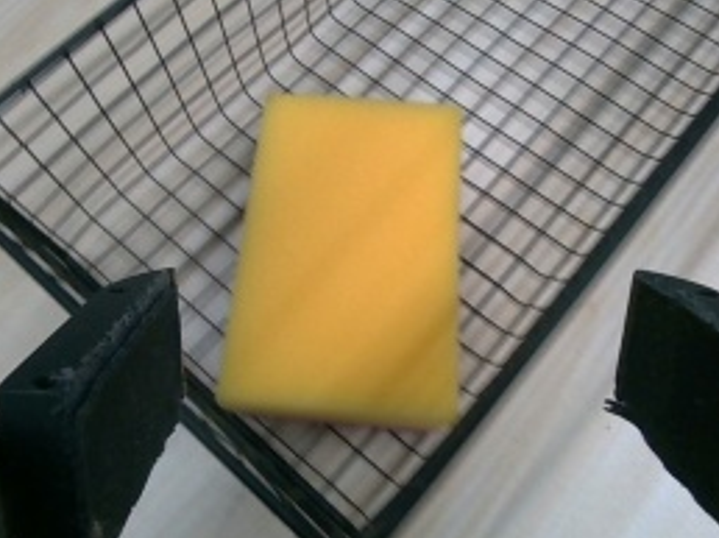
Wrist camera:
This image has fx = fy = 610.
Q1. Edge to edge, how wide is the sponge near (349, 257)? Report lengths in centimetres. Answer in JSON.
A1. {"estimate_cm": 7}

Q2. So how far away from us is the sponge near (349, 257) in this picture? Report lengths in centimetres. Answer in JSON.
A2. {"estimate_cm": 18}

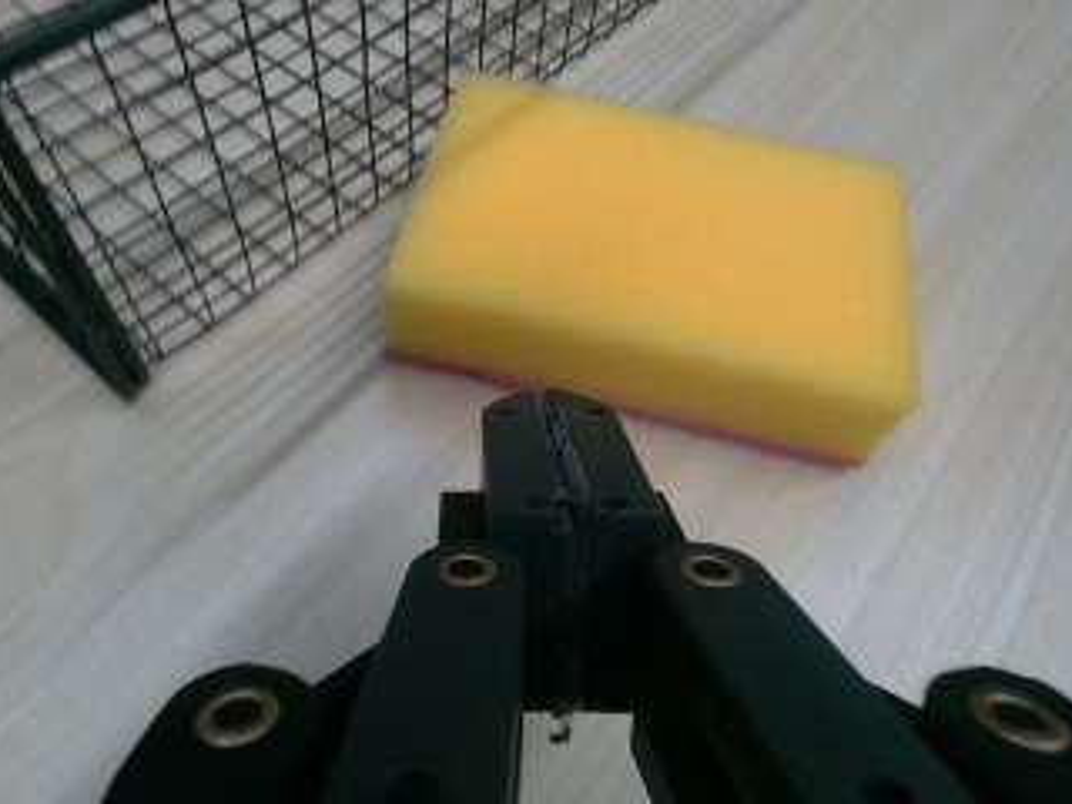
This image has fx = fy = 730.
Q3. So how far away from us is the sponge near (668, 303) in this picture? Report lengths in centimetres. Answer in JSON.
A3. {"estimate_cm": 15}

